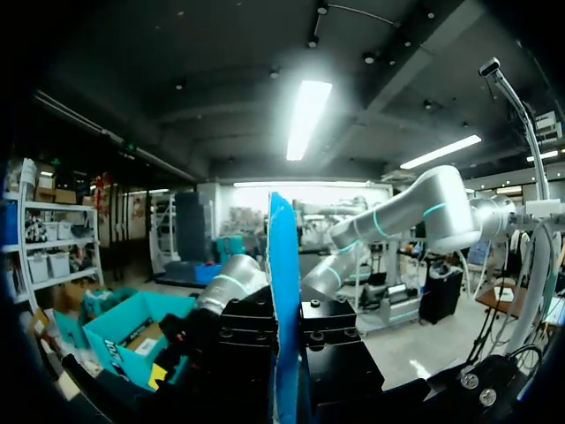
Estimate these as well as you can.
What is the distance between the surface at 147,244 and the surface at 201,117, measured point to point, in cm? No need to be exact. Say it as you would aloud.
three hundred two centimetres
Taking the surface at 166,86 as the reference, how far behind it is the surface at 201,117 in depth, in cm? No need to be exact. Say it as you would aloud.
ninety-nine centimetres
Of the two, the surface at 227,252 and the surface at 231,187, which one is farther back?
the surface at 231,187
Give me the depth of the surface at 265,117. I need it in cm. No need to be exact. Say it as you would aloud.
two hundred eighty centimetres
